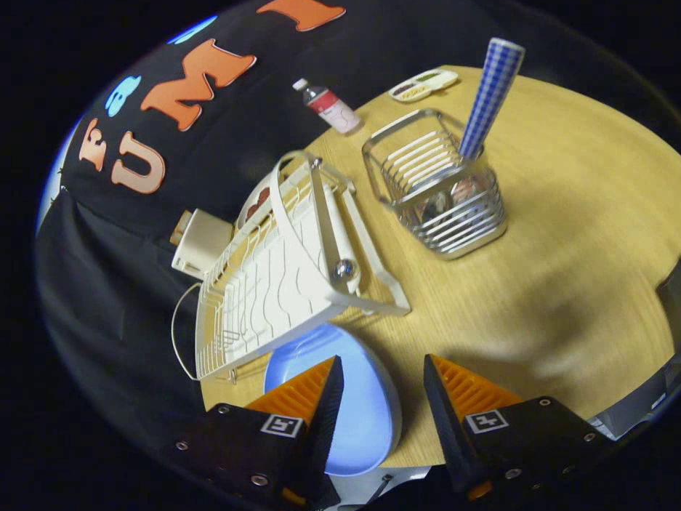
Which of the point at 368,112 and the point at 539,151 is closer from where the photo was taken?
the point at 539,151

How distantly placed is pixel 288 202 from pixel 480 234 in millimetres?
383

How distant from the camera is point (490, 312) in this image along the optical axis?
0.144 meters

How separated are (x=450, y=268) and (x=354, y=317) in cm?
11.1

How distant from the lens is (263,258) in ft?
1.374

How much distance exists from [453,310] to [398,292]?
0.054m

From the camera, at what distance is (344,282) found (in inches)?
6.05

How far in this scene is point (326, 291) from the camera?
0.459 feet

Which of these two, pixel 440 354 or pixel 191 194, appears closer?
pixel 440 354

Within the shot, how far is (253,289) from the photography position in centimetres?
40.3

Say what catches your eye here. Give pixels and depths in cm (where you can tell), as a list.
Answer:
- small bottle (331, 105): 36.1 cm
- wire basket (440, 192)
- cream box (200, 243): 58.3 cm
- spoon (488, 102)
- wooden table (560, 269): 11.5 cm
- white dish rack (277, 276): 36.0 cm

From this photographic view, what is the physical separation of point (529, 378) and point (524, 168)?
0.207 metres

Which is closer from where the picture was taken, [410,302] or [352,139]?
[410,302]

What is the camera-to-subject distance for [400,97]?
13.60 inches

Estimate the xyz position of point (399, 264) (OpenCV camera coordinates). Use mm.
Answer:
(56, 9, 224)

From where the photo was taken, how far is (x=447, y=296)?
175 millimetres

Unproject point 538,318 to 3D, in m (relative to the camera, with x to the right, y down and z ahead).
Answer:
(0.133, 0.049, 0.116)

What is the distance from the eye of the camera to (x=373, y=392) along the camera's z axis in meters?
0.170
